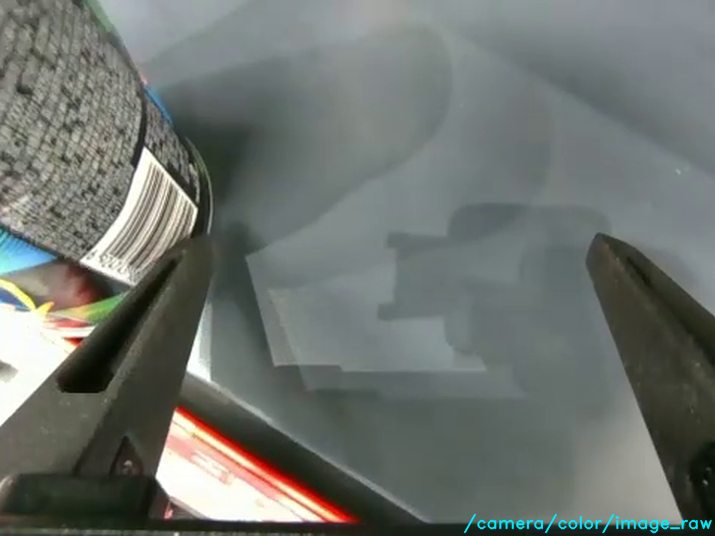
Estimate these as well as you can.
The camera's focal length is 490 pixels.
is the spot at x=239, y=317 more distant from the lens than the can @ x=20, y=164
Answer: Yes
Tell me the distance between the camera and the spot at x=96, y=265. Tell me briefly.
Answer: Maybe 4.4 inches.
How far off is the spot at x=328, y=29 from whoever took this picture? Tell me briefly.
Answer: About 6.5 inches.
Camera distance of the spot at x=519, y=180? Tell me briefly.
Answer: 6.1 inches, roughly.
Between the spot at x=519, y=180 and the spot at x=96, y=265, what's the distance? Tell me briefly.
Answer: Estimated: 4.8 inches.
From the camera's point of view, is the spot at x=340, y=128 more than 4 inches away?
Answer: Yes
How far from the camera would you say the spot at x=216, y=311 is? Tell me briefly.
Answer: The camera is 5.4 inches from the spot at x=216, y=311.
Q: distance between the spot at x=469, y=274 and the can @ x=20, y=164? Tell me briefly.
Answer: It's about 4.4 inches.
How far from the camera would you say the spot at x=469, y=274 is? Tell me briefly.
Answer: Depth: 5.7 inches.
